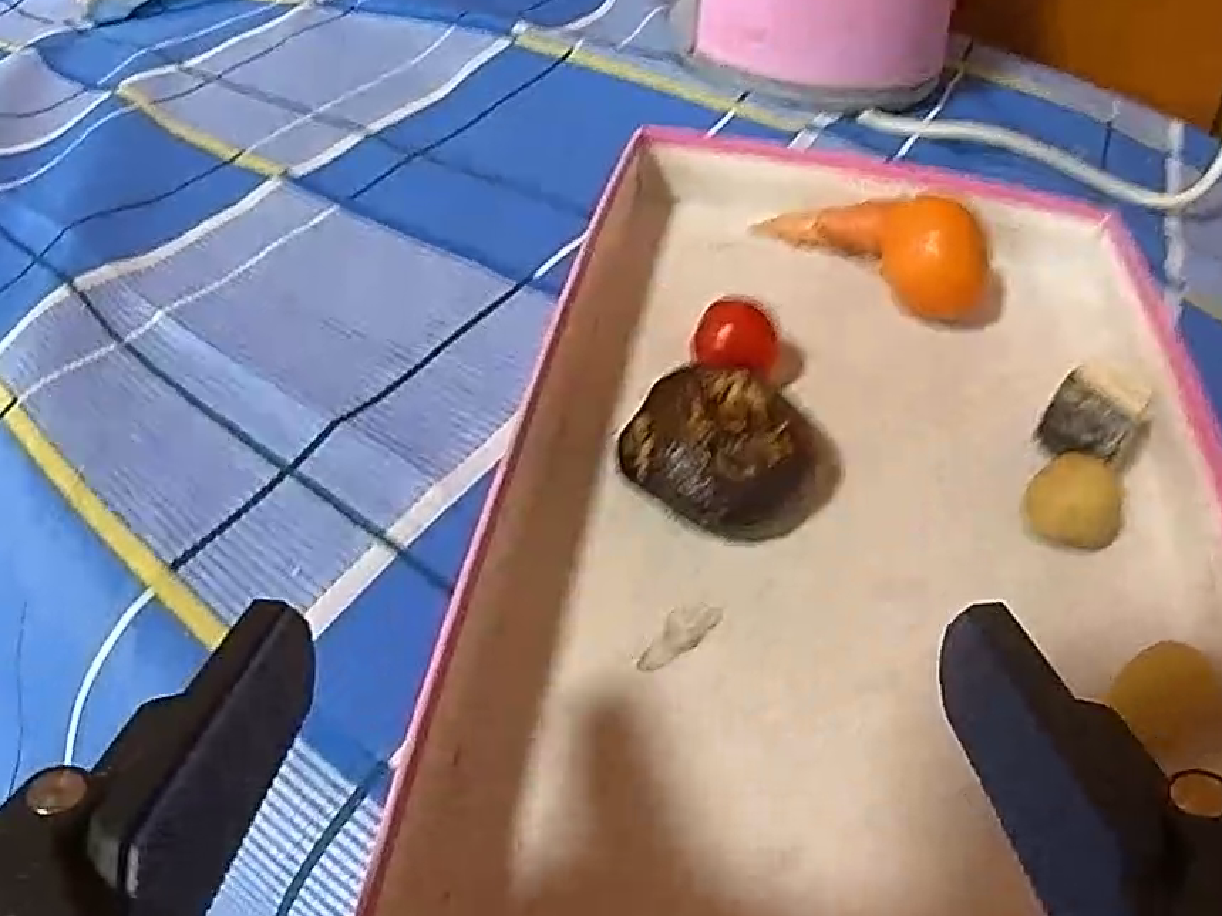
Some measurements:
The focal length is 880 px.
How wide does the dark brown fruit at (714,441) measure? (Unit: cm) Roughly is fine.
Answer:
5 cm.
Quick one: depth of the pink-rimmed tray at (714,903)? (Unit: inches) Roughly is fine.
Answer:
6 in.
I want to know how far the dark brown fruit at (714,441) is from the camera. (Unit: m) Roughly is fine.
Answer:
0.21 m.
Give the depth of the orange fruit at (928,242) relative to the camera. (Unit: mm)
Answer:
266 mm.
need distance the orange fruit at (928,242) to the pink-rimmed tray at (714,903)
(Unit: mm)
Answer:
203 mm.
